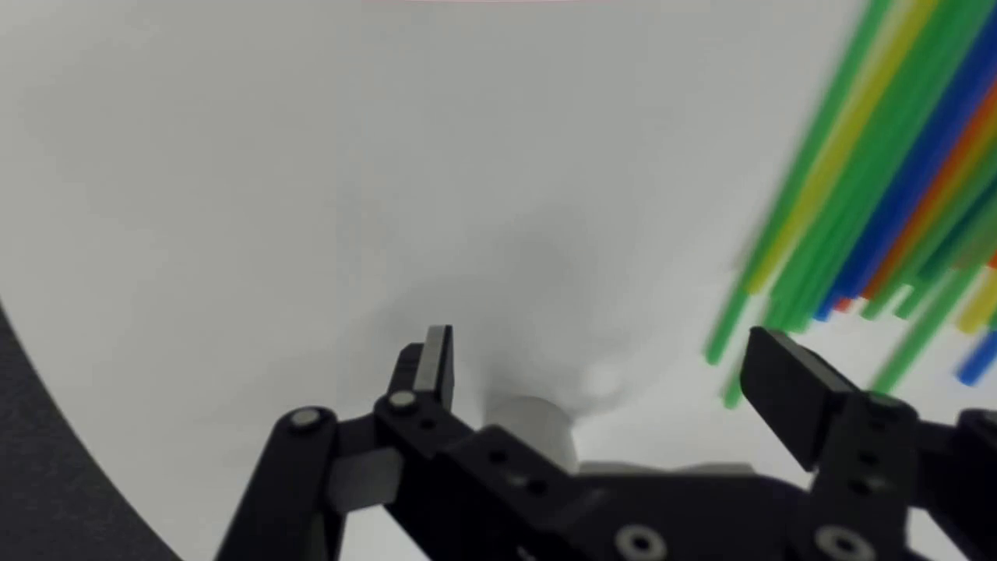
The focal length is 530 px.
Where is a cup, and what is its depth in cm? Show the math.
Pixel: (533, 427)
Edges: (496, 400), (574, 445)
Size in pixels = √((574 - 496)² + (445 - 400)²) = 90 px
Physical size ≈ 6.2 cm
Depth = focal length × physical size / size in pixels = 530 × 6.2 / 90 = 36.5 cm
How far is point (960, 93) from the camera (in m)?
0.26
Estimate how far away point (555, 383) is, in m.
0.36
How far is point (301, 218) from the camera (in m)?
0.32
